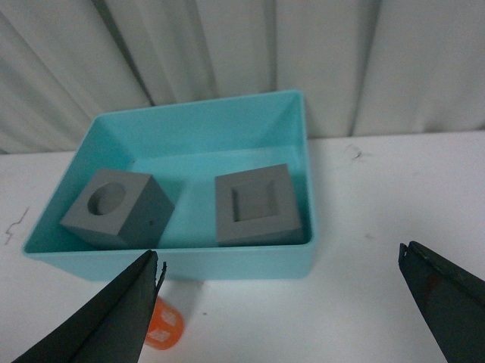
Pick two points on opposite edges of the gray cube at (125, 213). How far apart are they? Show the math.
True size ≈ 11.8 cm
Opposite edges: (85, 186), (160, 236)
Apparent size = √((160 − 85)² + (236 − 186)²) = 90 px
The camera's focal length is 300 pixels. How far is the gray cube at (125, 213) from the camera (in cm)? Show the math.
Distance = focal length × true size ÷ apparent size = 300 × 11.8 ÷ 90 = 39.3 cm
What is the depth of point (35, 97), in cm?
48.0
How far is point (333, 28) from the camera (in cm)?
34.1
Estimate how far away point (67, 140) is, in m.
0.565
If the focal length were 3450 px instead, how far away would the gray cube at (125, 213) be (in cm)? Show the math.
Distance = focal length × true size ÷ apparent size = 3450 × 11.8 ÷ 90 = 452.3 cm
